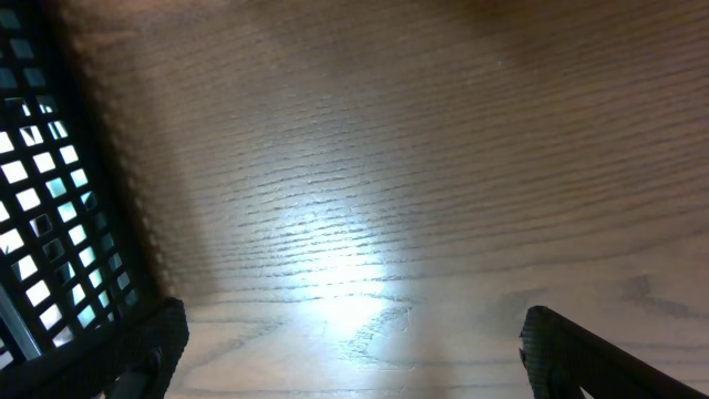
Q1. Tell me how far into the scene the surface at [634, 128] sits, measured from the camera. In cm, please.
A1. 17.5 cm.

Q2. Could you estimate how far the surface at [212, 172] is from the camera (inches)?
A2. 7.9 in.

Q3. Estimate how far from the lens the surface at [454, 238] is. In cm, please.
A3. 20.4 cm.

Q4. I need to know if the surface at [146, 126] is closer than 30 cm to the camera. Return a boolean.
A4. True

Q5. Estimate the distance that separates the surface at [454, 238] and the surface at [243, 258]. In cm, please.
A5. 12.6 cm.

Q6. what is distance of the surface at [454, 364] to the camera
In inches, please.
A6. 9.3 in.

